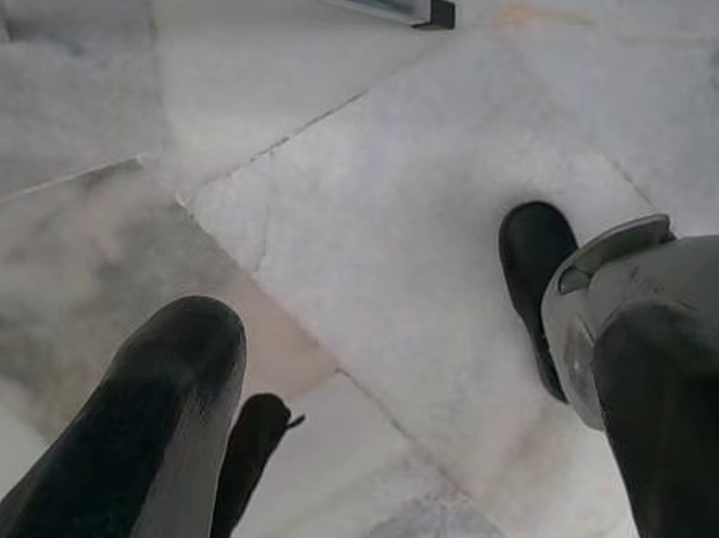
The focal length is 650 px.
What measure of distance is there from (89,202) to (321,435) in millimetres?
320

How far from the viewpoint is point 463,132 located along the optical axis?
1.936 feet

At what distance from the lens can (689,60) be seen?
56.3 cm

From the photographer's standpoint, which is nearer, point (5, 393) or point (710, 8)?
point (710, 8)

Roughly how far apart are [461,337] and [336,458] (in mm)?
178

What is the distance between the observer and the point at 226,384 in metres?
0.10

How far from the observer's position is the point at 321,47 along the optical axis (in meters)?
0.59

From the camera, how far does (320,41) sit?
58.8 cm

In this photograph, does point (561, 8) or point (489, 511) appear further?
point (489, 511)

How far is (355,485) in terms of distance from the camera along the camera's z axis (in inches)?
25.61

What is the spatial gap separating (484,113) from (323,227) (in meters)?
0.18

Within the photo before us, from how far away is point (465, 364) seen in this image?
2.031 ft

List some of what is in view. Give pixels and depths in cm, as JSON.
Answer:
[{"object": "floor", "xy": [336, 134], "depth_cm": 60.0}]

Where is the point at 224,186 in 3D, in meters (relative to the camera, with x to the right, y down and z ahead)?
(-0.124, -0.077, 0.615)

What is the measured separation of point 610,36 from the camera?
567 millimetres

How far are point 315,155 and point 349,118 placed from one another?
45mm

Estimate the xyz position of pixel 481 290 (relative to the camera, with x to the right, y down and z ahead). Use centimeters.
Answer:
(11.5, 2.1, 60.8)
